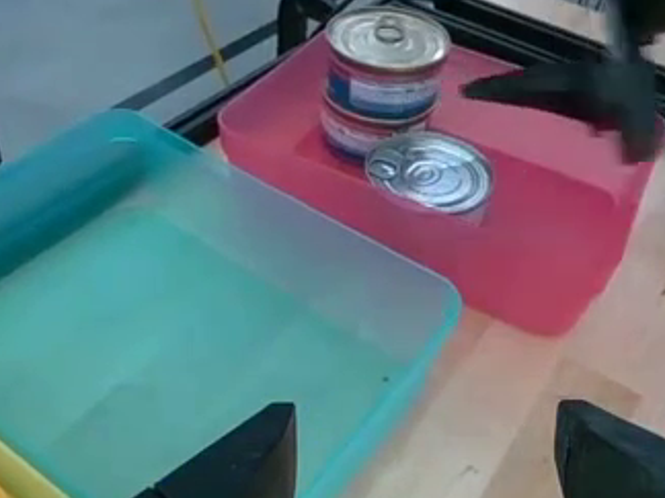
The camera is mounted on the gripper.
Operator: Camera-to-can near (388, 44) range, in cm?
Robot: 45.3 cm.
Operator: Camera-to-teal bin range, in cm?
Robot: 39.2 cm.
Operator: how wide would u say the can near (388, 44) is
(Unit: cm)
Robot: 7.6 cm.
